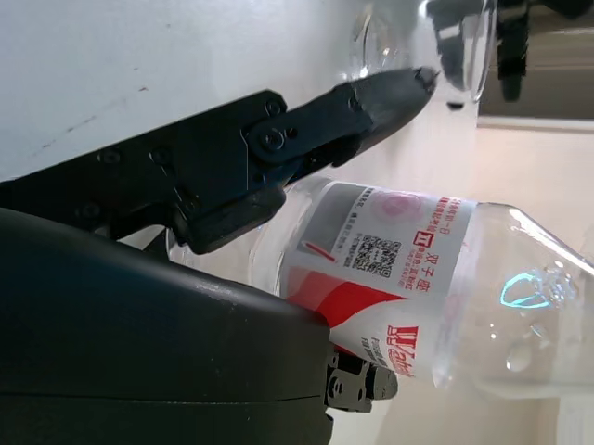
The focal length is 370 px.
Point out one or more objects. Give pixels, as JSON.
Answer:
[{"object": "red-and-white label", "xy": [390, 273]}]

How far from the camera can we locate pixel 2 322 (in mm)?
45
